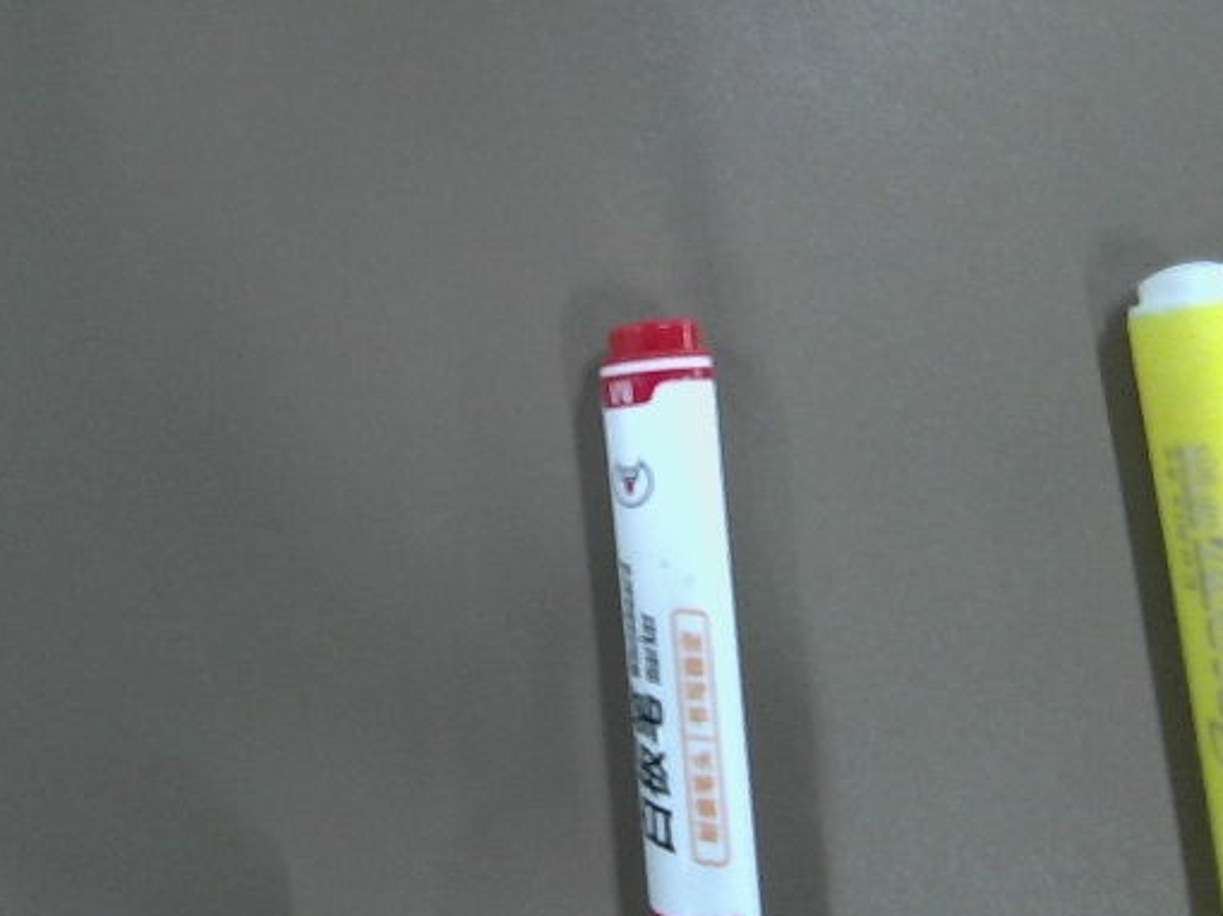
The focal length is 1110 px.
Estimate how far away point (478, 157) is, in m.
0.165
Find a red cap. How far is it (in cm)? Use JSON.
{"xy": [658, 336], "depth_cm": 15.2}
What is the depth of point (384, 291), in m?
0.165
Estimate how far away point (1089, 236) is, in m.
0.168
